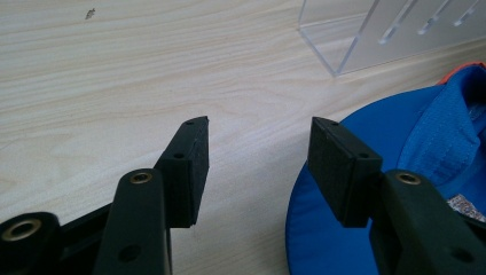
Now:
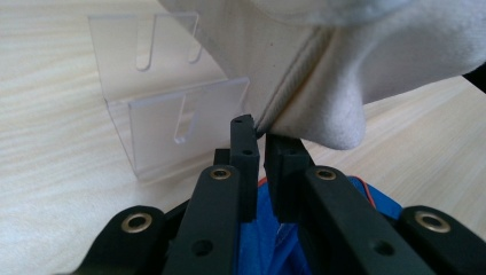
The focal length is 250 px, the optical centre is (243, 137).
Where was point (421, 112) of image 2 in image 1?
out of view
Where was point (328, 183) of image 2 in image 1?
on the gripper
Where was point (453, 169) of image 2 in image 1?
out of view
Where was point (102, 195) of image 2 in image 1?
[312, 84]
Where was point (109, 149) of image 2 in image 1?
[308, 56]
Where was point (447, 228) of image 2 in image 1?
on the gripper
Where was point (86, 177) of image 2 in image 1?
[298, 72]
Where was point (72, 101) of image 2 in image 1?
[273, 23]
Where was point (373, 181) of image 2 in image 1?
out of view
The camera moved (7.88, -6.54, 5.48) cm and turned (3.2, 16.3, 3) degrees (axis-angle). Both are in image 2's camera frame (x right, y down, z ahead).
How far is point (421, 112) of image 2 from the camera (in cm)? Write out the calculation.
In image 1: out of view, so can't triangulate
Depth ≈ 30.5 cm
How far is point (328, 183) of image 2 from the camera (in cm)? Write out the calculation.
In image 1: it moves with the camera, so can't triangulate
Depth ≈ 7.2 cm
